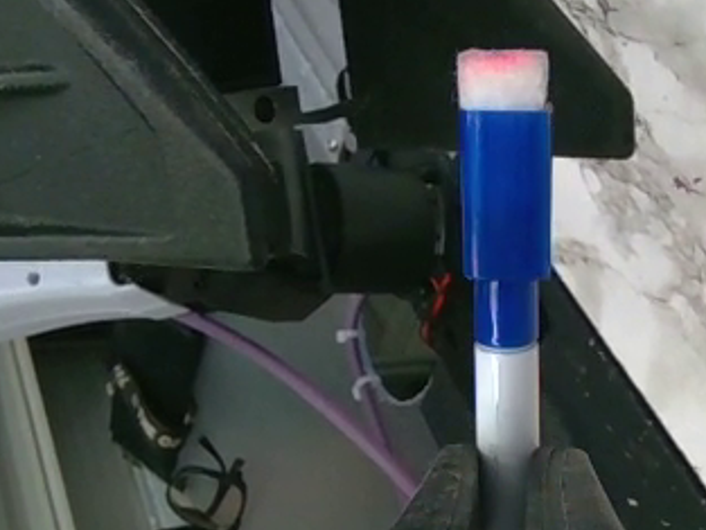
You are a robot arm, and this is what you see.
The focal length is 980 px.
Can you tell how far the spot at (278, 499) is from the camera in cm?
Around 69.0 cm
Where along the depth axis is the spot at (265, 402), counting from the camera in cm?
Around 70.9 cm
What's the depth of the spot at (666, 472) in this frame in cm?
Around 35.7 cm
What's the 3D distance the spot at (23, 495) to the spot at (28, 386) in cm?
Around 26.2 cm
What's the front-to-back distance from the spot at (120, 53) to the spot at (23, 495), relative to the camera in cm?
Around 228.1 cm
